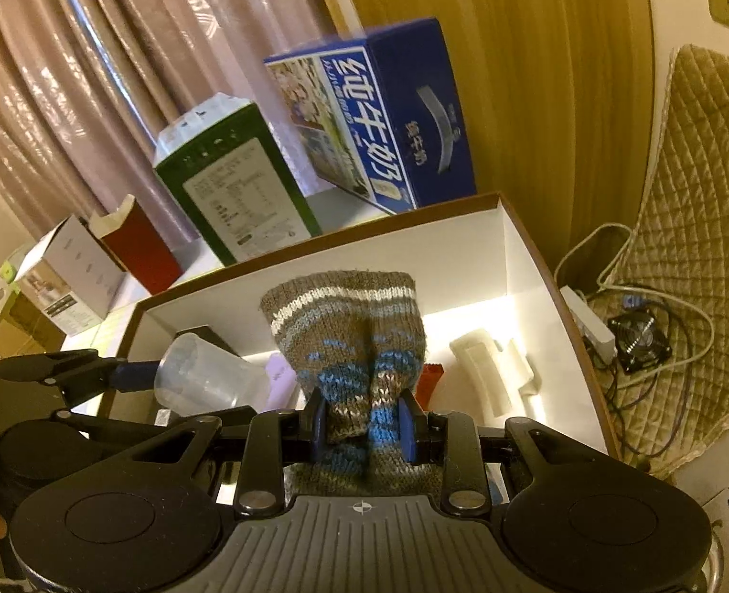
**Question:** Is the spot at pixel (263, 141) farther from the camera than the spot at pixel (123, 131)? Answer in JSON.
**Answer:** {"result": false}

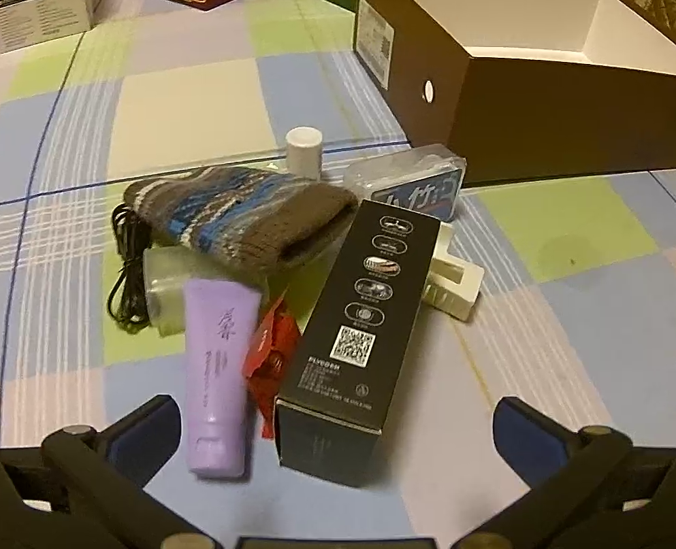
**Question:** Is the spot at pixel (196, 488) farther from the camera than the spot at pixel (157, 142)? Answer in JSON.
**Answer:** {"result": false}

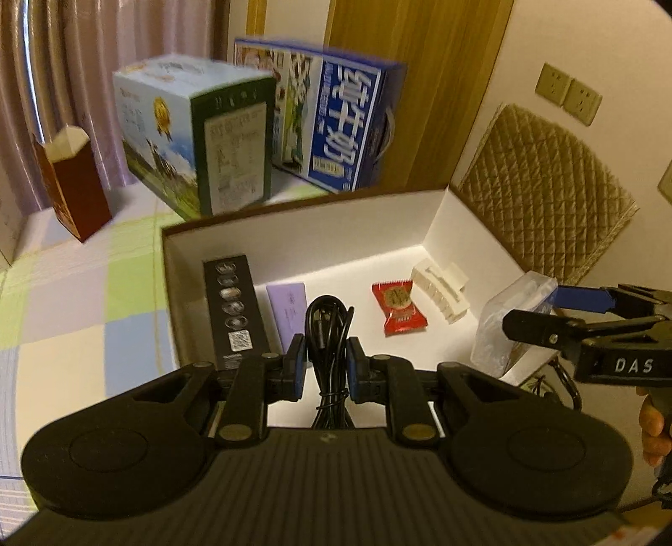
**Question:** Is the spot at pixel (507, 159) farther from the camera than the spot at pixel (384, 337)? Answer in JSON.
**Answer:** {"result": true}

